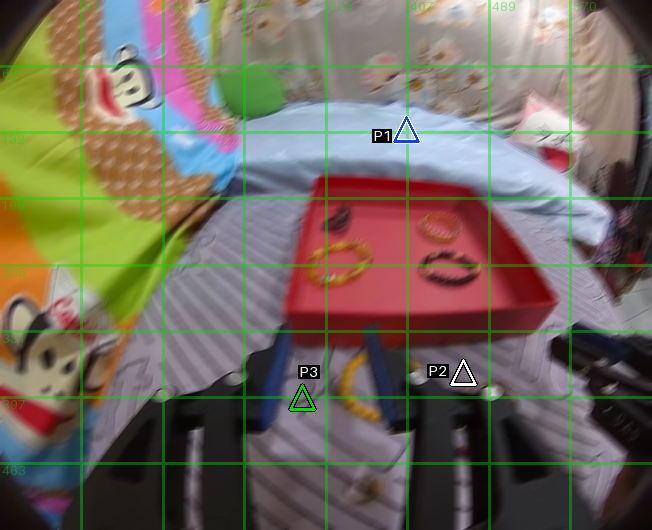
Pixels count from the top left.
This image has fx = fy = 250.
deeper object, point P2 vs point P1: point P1
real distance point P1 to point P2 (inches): 29.2
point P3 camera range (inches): 6.5
